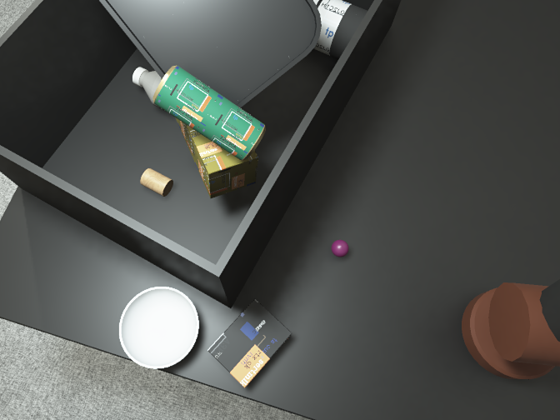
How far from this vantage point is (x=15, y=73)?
57.6 centimetres

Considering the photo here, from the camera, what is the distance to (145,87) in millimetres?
726

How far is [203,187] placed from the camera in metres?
0.71

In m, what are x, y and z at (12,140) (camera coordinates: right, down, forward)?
(-0.392, -0.102, 0.626)

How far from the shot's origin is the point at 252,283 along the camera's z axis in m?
0.67

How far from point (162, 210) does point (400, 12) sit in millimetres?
584

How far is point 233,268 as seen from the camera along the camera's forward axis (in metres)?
0.51

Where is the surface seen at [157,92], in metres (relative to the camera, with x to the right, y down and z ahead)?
(-0.142, -0.135, 0.504)

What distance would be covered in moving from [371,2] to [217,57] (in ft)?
1.29

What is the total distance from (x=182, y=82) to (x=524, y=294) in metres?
0.46

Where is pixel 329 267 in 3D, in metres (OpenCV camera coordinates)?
(0.074, 0.087, 0.682)

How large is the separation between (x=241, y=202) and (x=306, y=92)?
0.24 metres

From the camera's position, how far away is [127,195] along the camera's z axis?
704 millimetres

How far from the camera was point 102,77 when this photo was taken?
2.465 ft

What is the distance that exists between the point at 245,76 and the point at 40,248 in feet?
1.36

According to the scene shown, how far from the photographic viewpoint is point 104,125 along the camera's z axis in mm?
747

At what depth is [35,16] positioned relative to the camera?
1.849 feet

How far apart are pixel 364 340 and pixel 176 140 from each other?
1.429ft
